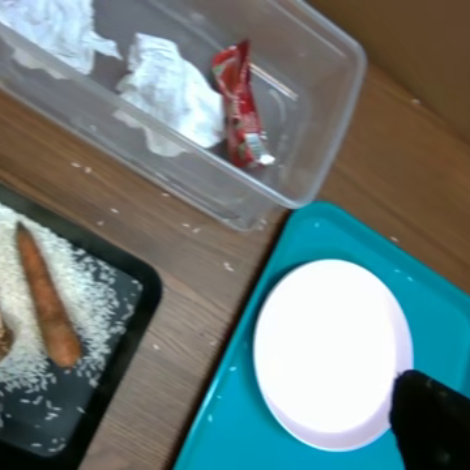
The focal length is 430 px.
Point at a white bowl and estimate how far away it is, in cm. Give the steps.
Location: (332, 347)
Endpoints: (297, 437), (364, 268)
Span in the image = √((364 - 297)² + (437 - 268)²) = 182 px
Actual span ≈ 18.4 cm
Distance from the camera = focal length × actual span / span in the image = 430 × 18.4 / 182 = 43.5 cm
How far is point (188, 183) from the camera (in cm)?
41.3
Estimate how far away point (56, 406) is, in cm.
35.3
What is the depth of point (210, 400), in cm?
38.9
